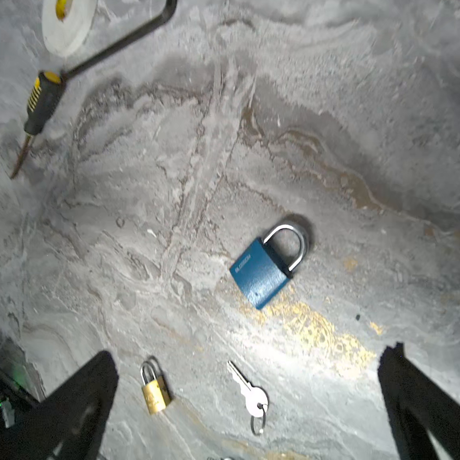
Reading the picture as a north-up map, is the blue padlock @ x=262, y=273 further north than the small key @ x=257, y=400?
yes
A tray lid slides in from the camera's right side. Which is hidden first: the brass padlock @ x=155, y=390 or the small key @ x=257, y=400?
the small key
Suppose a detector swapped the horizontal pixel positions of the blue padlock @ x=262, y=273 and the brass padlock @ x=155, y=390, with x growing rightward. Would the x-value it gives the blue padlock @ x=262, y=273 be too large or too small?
too small
